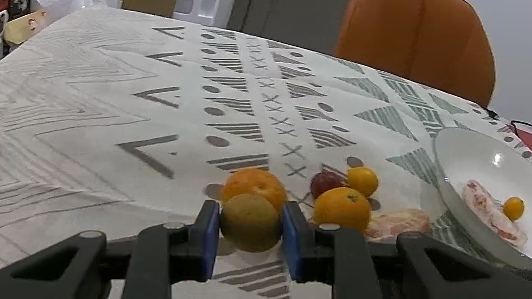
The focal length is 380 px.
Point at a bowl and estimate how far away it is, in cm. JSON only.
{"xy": [467, 156], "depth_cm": 36.7}
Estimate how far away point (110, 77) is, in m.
0.34
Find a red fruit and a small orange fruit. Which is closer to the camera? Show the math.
Red fruit: pixel (326, 181), depth ~ 27.4 cm
Small orange fruit: pixel (342, 206), depth ~ 23.9 cm
Comparison: 23.9 < 27.4
Answer: small orange fruit
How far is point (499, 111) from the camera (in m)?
1.14
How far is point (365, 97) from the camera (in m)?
0.46
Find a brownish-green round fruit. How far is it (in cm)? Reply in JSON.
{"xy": [249, 220], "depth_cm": 13.3}
